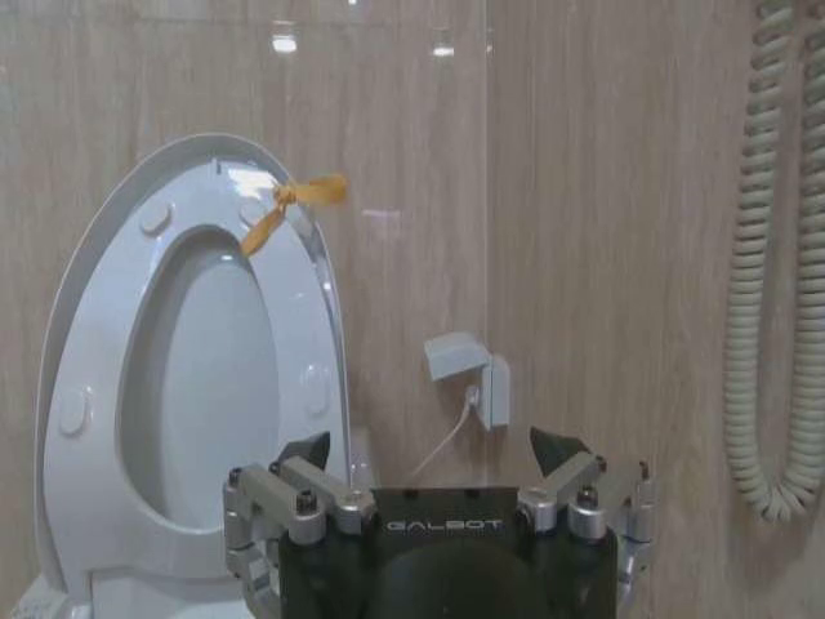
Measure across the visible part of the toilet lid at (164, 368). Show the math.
Real span ~ 37.9 cm
Edges: (41, 368), (343, 368)
Span in the image = 343 - 41 = 302 px
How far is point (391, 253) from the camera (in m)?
0.88
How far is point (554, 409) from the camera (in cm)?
58.7
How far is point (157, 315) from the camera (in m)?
0.57
